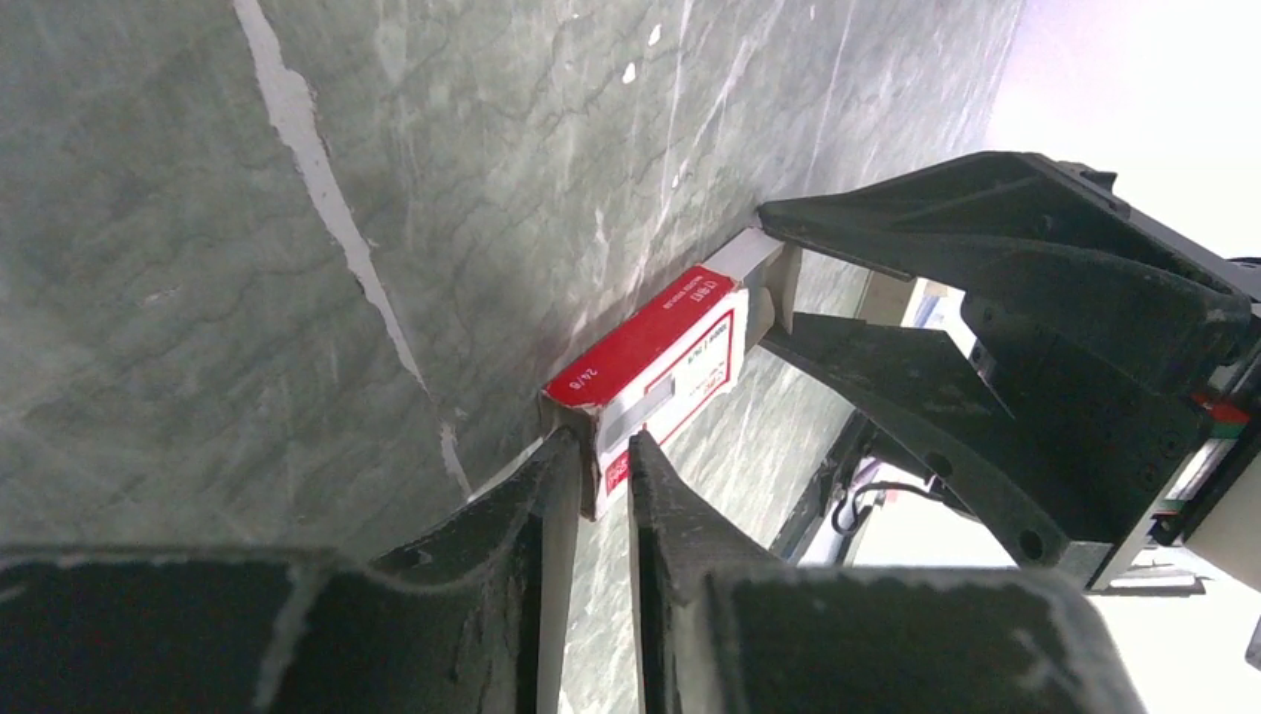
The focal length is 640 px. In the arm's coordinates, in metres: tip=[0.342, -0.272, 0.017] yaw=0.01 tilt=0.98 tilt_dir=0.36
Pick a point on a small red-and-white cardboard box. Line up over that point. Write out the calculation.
Small red-and-white cardboard box: at (641, 383)
Where the gripper would land: (602, 436)
Offset right in the picture ≈ 0.015 m
Offset up in the picture ≈ 0.007 m
Picture right, in the arm's axes = (cos(yaw), sin(yaw)) = (cos(0.01), sin(0.01)) = (1.000, 0.010)
Picture up, in the arm's axes = (-sin(yaw), cos(yaw)) = (-0.010, 1.000)
Move = offset right · picture right + offset up · picture up = 0.015 · (1.000, 0.010) + 0.007 · (-0.010, 1.000) = (0.015, 0.007) m
New position = tip + move = (0.342, -0.272) + (0.015, 0.007) = (0.357, -0.265) m
Distance to move = √(0.015² + 0.007²) = 0.017 m
Already lined up (within 0.02 m)? 0.017 < 0.02, so yes
